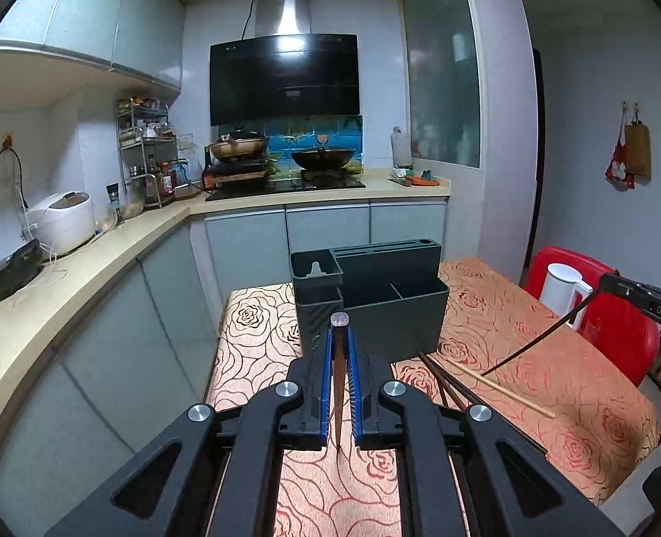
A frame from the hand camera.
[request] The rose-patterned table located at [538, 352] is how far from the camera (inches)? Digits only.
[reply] 14.2
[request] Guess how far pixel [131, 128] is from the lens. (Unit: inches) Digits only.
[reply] 37.7
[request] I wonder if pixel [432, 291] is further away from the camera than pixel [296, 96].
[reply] no
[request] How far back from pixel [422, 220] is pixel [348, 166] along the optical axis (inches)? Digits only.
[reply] 14.8
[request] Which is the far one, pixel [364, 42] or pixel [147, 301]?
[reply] pixel [364, 42]
